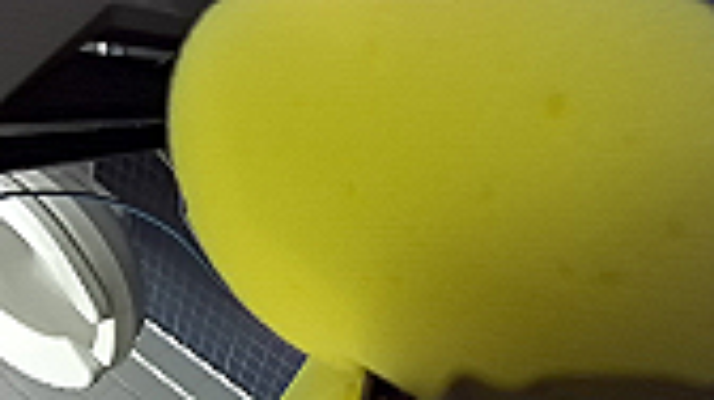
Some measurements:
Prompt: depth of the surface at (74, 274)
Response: 0.477m

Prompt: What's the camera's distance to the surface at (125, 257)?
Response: 0.511m

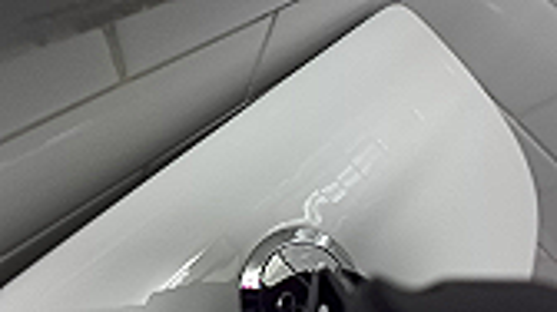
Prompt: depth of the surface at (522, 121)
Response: 0.270m

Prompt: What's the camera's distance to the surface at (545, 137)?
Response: 0.264m

